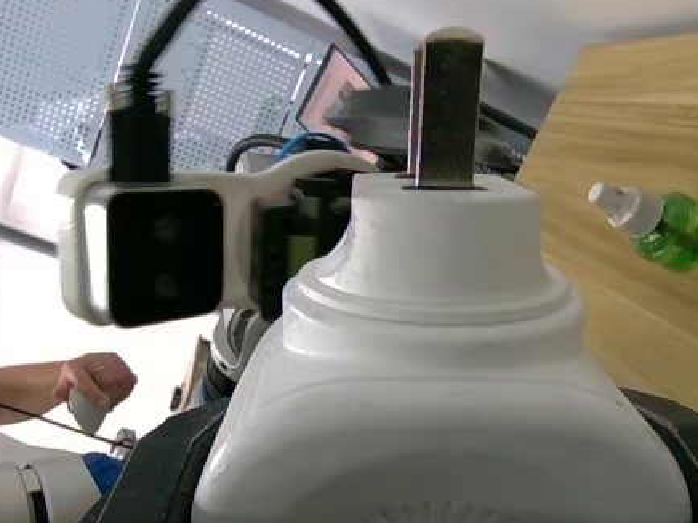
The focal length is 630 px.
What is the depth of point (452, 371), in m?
0.07
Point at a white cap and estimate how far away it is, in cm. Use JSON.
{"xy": [636, 210], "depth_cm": 35.8}
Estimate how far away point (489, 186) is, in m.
0.07
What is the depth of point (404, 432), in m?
0.06
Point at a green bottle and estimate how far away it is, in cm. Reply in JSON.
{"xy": [671, 227], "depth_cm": 36.9}
